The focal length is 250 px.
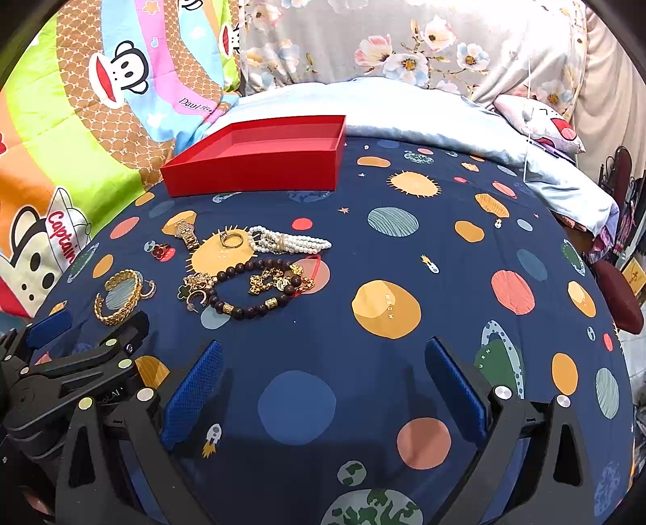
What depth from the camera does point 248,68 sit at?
869mm

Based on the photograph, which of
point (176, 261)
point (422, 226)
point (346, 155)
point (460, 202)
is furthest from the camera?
point (346, 155)

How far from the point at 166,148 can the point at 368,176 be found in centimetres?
42.1

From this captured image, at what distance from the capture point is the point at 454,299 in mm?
164

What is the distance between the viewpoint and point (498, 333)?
0.461 ft

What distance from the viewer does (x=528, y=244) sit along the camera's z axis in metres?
0.209

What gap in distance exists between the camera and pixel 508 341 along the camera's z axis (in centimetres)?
13.5

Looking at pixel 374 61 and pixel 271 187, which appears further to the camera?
pixel 374 61

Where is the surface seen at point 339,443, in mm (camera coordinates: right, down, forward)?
(7, 86, 104)

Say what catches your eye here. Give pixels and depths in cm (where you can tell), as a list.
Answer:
- gold cuff bangle (117, 297)
- pearl bracelet (288, 241)
- dark bead bracelet (258, 292)
- pale blue blanket (403, 113): 53.0 cm

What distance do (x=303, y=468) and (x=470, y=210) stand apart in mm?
291

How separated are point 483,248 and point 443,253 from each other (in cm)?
4.9

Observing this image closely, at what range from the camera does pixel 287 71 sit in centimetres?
92.8

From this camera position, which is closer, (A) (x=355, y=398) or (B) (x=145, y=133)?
(A) (x=355, y=398)

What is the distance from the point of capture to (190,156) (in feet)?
1.072

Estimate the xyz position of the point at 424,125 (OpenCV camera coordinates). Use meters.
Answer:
(0.210, -0.309, 0.433)

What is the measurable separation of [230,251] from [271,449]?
0.163 meters

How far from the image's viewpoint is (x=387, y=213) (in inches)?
9.53
